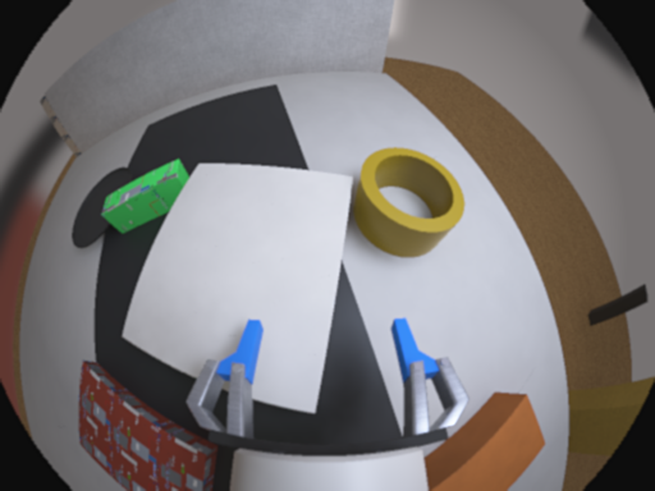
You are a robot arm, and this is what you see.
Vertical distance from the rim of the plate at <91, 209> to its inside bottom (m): 0.011 metres
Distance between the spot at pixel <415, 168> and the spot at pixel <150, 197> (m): 0.287 metres
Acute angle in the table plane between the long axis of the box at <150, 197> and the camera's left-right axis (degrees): 21 degrees
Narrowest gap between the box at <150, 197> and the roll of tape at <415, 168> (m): 0.182 metres
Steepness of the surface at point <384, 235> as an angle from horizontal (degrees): 90 degrees
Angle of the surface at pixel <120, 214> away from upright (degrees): 0 degrees
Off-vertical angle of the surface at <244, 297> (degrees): 90 degrees
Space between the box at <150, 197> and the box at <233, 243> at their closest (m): 0.009 metres
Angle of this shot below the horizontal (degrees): 63 degrees
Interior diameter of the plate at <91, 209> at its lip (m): 0.152 metres
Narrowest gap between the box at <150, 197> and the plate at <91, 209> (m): 0.009 metres
